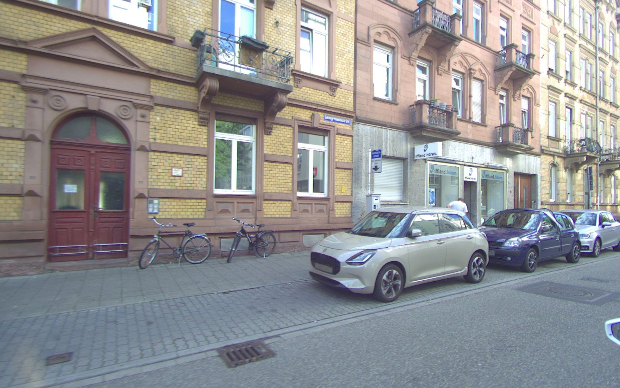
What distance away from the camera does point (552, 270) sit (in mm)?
7456

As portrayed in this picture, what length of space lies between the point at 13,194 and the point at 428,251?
8.04m

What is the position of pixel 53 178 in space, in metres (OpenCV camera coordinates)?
(-5.57, -0.37, 6.83)

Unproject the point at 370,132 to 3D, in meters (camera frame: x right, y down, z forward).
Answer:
(2.05, -2.14, 11.10)

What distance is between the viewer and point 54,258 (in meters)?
6.76

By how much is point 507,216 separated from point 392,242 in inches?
161

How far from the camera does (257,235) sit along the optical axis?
330 inches

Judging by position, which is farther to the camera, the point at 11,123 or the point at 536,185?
the point at 536,185

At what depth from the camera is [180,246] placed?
7.27 meters

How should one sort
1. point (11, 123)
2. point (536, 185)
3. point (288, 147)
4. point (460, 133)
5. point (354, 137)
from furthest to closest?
point (536, 185), point (460, 133), point (354, 137), point (288, 147), point (11, 123)

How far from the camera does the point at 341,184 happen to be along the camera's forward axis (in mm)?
10543

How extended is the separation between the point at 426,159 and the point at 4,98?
12629 millimetres

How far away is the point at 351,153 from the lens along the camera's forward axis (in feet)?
35.4

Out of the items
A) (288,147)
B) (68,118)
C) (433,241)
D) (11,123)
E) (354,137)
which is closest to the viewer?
(433,241)

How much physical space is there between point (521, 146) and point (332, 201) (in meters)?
11.4

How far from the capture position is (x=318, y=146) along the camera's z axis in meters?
10.3

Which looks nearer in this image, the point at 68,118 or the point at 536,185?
the point at 68,118

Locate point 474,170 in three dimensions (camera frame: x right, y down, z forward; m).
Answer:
(7.44, -1.13, 14.59)

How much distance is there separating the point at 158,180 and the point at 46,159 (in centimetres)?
217

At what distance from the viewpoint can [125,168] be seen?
753 cm

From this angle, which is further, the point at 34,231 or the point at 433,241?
the point at 34,231

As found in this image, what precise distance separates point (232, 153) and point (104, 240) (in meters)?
3.66

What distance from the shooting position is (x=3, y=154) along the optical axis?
6.22 m
